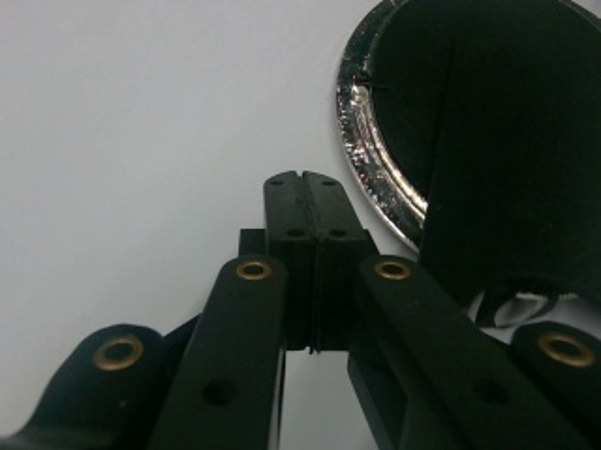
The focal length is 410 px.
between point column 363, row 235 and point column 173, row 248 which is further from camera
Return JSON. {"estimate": "point column 173, row 248"}
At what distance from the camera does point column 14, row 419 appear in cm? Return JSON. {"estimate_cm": 11.7}
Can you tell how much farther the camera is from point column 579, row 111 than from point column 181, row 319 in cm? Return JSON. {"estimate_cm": 2.7}
